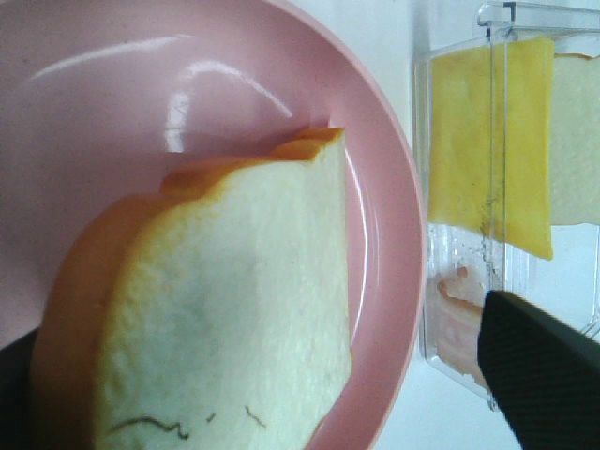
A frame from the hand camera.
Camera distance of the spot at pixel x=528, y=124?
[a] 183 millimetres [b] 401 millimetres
[a] 183 millimetres
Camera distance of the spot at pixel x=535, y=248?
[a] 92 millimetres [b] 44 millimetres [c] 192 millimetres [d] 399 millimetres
[c] 192 millimetres
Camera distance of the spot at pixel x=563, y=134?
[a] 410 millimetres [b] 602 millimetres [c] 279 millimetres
[c] 279 millimetres
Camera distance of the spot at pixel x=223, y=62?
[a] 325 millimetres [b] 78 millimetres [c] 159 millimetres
[c] 159 millimetres
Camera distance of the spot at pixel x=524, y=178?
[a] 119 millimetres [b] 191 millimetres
[b] 191 millimetres
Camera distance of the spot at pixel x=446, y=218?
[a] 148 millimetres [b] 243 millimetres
[b] 243 millimetres
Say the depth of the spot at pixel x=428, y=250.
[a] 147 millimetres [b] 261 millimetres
[b] 261 millimetres
